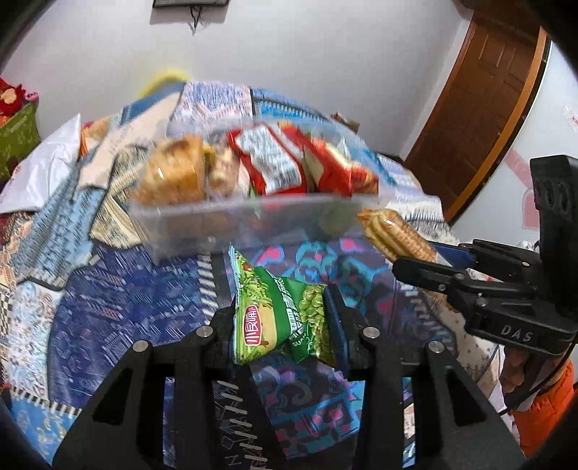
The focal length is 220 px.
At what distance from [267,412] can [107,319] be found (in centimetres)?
15.1

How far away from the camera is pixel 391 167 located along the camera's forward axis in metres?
0.452

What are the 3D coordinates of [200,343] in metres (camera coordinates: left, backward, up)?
(0.033, -0.069, -0.040)

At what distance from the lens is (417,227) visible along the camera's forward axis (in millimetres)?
304

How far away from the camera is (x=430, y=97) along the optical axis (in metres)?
1.490

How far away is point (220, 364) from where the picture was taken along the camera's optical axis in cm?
6.5

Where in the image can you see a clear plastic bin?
[231, 224]

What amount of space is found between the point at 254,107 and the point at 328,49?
3.677 feet

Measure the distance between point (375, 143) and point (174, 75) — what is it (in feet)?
5.612

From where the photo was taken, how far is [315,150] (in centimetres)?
19.1

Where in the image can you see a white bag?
[40, 170]

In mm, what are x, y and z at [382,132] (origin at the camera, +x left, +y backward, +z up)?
(-836, -1736, 906)

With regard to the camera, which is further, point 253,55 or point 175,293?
point 253,55

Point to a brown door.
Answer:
(488, 101)

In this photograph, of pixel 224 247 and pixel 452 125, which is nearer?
pixel 224 247

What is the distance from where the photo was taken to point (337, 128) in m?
0.290

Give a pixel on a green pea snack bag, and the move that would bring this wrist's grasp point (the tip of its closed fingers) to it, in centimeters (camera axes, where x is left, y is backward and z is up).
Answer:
(278, 318), offset (0.4, 4.0, -0.2)

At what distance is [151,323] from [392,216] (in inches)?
8.13

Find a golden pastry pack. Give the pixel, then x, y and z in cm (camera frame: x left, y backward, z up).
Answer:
[173, 174], at (8.3, -13.9, 4.2)

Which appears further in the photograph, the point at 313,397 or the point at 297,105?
the point at 297,105

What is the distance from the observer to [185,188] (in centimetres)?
14.6

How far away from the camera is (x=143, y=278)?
0.575 feet
